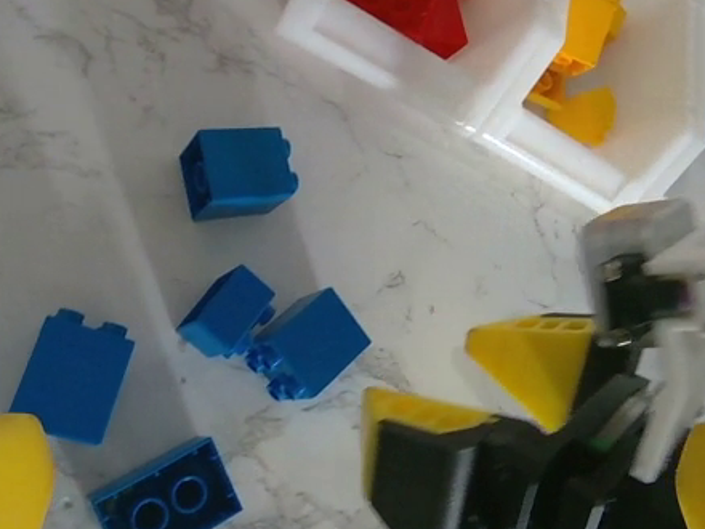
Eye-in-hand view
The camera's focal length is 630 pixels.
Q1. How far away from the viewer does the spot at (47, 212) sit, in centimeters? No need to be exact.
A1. That's 25 centimeters.

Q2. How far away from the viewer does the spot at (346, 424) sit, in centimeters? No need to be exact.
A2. That's 30 centimeters.

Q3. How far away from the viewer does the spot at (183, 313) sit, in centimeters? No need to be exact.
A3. That's 27 centimeters.

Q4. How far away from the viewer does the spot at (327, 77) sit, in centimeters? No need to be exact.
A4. That's 34 centimeters.

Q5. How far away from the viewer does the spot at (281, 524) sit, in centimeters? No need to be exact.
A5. That's 28 centimeters.

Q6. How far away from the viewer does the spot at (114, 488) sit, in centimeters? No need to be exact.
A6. That's 23 centimeters.

